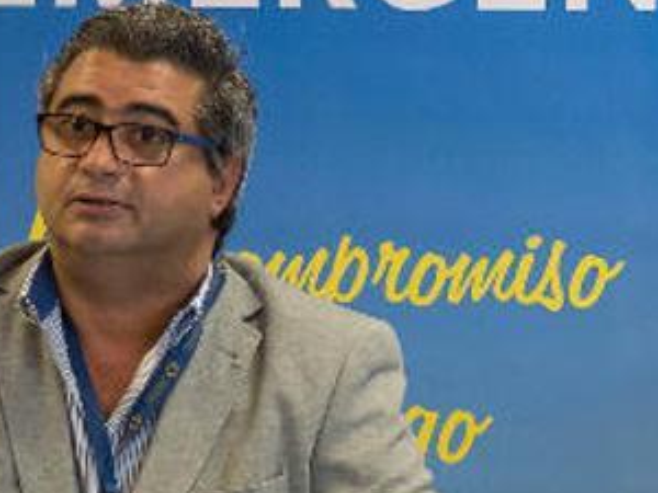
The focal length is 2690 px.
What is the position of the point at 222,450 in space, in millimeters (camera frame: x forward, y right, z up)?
(3067, -120, -231)

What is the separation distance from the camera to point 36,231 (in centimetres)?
474

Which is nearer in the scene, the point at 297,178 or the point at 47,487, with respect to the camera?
the point at 47,487

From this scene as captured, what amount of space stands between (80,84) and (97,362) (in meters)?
0.33

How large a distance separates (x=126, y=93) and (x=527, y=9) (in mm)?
1588

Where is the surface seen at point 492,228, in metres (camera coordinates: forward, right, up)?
(4.65, 0.28, 0.03)

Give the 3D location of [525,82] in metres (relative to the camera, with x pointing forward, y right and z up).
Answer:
(4.64, 0.34, 0.28)

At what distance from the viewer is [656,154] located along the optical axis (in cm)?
459

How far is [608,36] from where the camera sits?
461 cm

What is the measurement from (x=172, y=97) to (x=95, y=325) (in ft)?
0.93

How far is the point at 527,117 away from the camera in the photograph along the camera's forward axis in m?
4.64

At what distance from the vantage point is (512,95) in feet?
15.2

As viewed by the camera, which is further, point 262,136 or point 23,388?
point 262,136

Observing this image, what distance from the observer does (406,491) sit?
3.09 meters

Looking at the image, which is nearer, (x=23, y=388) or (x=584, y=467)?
(x=23, y=388)

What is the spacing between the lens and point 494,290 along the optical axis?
465 centimetres

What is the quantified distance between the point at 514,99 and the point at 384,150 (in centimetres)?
24

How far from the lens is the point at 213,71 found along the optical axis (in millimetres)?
3237

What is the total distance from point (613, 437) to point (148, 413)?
1.63m

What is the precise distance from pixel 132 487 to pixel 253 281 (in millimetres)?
357

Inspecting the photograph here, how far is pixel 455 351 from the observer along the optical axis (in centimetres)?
466
